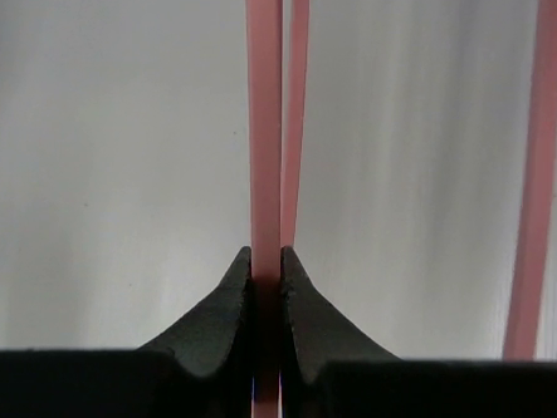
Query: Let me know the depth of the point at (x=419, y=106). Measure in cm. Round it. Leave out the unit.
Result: 47
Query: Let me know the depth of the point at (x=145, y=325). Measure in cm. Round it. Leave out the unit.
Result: 54
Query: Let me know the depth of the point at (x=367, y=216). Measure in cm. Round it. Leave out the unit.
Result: 48
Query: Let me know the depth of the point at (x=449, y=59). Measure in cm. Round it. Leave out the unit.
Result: 47
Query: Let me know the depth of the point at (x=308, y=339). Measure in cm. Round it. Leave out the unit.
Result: 8
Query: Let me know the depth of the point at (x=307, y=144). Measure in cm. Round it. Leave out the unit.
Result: 50
